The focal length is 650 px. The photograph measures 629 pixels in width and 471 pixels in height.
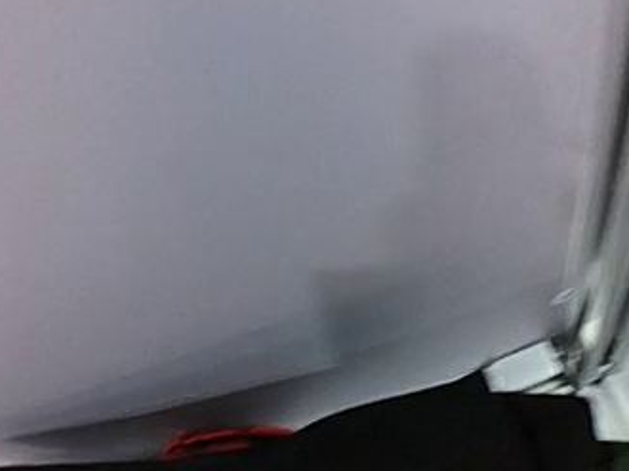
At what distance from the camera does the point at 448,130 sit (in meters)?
0.19

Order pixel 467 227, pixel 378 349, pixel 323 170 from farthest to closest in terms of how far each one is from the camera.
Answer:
pixel 378 349, pixel 467 227, pixel 323 170

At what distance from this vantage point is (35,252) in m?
0.19

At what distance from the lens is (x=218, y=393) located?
0.929 ft

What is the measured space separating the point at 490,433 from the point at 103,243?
0.449 feet

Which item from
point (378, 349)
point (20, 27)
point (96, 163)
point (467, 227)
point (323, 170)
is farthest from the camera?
point (378, 349)

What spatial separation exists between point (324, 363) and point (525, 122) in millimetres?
142

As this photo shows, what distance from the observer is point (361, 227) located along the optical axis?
0.722 feet

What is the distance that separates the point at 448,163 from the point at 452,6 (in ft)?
0.20

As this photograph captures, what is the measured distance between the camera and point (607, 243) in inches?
9.94

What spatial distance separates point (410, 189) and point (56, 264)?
117 mm

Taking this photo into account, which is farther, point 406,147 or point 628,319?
point 628,319

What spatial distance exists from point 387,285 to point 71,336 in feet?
0.40

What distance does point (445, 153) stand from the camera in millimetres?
202

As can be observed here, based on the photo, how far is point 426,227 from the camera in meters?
0.23

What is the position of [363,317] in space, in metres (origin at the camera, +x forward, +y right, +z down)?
(0.264, 0.020, 0.033)

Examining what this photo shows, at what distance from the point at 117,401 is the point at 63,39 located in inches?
6.86

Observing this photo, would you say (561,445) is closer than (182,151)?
No

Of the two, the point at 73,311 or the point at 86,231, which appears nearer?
the point at 86,231

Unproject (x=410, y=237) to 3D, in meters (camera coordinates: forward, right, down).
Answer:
(0.231, 0.034, 0.001)

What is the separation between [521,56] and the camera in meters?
0.18

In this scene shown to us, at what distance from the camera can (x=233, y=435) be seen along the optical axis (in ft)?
0.92

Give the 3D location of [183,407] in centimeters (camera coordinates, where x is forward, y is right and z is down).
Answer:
(28.5, -6.0, 7.8)
